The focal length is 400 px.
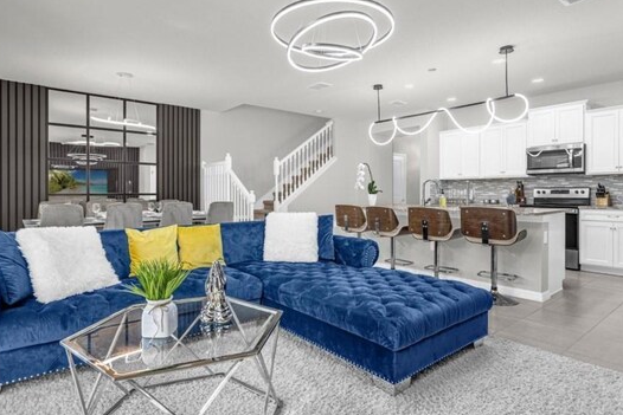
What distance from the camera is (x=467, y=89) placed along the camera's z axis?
6.42 meters

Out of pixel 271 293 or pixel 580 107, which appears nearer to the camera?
pixel 271 293

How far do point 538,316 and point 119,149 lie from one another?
7082 mm

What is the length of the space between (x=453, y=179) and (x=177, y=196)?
545 centimetres

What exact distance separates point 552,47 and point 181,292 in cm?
484

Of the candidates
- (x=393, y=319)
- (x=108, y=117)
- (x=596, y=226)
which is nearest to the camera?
(x=393, y=319)

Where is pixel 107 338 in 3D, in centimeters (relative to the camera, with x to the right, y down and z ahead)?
(-93, 59, 179)

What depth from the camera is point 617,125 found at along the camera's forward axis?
18.3ft

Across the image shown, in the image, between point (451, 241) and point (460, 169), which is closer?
point (451, 241)

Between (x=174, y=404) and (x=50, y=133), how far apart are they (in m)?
6.26

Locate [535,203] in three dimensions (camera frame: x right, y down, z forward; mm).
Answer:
(3659, -61, 6496)

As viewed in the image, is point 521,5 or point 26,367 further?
point 521,5

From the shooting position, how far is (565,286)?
4.79 meters

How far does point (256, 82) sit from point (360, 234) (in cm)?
280

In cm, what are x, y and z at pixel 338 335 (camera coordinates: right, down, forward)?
(17, 81, 252)

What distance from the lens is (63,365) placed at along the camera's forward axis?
7.66ft

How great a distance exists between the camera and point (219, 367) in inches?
97.7

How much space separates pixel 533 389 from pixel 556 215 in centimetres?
263

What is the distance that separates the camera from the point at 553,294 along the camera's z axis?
14.2 feet

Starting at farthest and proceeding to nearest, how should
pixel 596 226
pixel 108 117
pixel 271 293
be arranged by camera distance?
pixel 108 117 → pixel 596 226 → pixel 271 293

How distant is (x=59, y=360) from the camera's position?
232 cm

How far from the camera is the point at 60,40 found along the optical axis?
437 centimetres

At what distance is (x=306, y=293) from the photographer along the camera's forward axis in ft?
9.05
